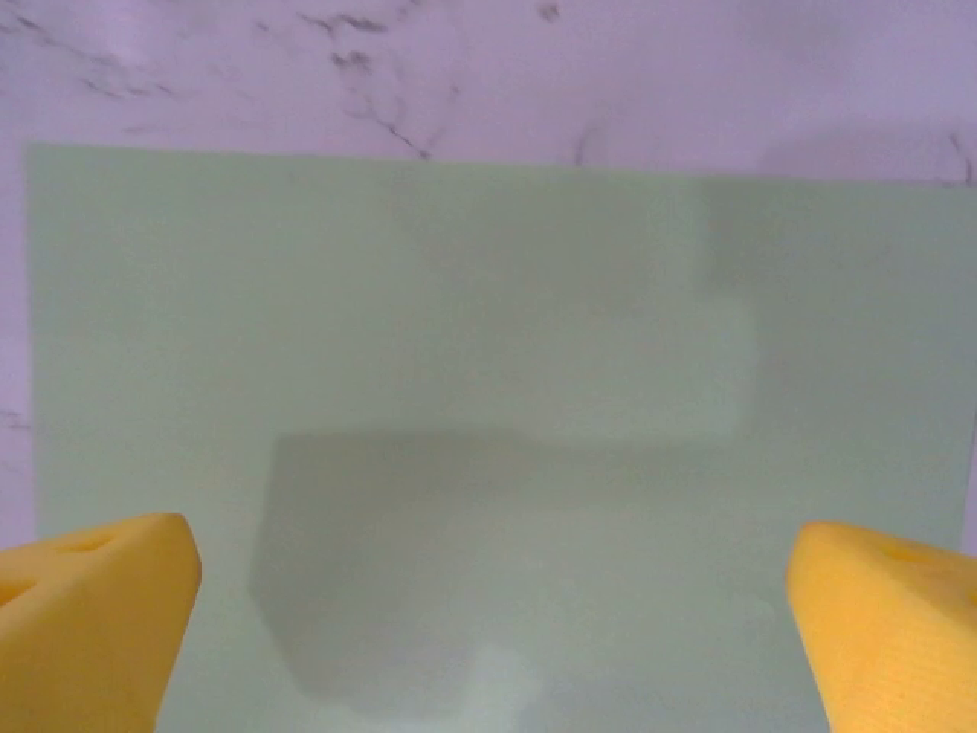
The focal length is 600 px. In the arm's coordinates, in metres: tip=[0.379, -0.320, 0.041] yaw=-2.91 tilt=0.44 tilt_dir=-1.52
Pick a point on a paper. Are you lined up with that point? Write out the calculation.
Paper: at (496, 434)
Spot straight below the gripper: (481, 496)
Gap right in the image ≈ 0.003 m
Gap up in the image ≈ 0.013 m
Image right, in the arm's axes = (cos(yaw), sin(yaw)) = (cos(-2.91), sin(-2.91)) = (-0.973, -0.230)
Image up, in the arm's axes = (-sin(yaw), cos(yaw)) = (0.230, -0.973)
Move = gap right · image right + gap up · image up = 0.003 · (-0.973, -0.230) + 0.013 · (0.230, -0.973) = (0.000, -0.013) m
Goal = tip + move = (0.379, -0.320) + (0.000, -0.013) = (0.379, -0.333) m
Length of the move = √(0.000² + (-0.013)²) = 0.013 m
Lined up (within 0.02 m)? 0.013 < 0.02, so yes
